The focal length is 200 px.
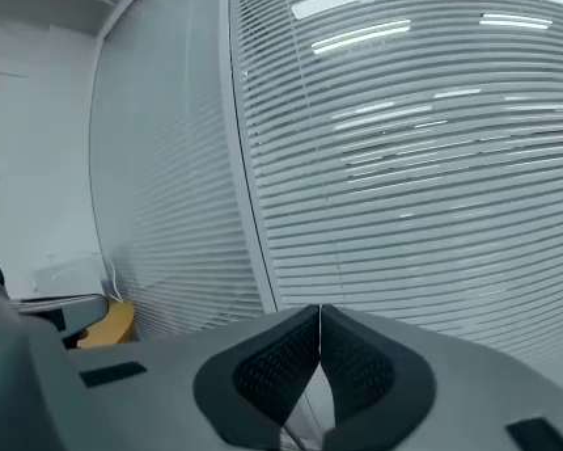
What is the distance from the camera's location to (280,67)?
32.2 cm

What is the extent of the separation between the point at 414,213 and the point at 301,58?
34.8 cm

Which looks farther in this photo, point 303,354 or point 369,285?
point 369,285

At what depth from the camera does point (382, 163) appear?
0.914ft

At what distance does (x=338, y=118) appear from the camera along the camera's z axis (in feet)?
0.974

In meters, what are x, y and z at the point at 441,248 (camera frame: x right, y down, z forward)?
(0.255, 0.041, 0.253)

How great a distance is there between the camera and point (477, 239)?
8.77 inches

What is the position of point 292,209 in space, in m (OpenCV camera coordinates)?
(0.020, -0.030, 0.363)

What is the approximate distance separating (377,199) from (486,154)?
0.199m

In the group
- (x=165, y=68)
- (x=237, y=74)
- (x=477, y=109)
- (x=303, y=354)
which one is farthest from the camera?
(x=165, y=68)

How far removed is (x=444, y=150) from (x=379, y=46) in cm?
21.5

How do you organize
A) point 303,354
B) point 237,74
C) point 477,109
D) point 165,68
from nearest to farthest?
point 303,354
point 477,109
point 237,74
point 165,68

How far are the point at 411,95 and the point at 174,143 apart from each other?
21.24 inches

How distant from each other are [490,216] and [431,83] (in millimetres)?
242

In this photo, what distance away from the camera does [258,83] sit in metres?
0.349

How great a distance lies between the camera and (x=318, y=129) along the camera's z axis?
12.43 inches

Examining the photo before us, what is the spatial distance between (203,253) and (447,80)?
2.009ft

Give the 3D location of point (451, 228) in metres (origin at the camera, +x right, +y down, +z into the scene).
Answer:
(0.266, 0.009, 0.243)

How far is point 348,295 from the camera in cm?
34.0

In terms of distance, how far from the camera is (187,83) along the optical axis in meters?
0.431

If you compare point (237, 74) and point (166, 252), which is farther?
point (166, 252)

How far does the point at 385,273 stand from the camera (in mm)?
303

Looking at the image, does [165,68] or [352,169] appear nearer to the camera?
[352,169]
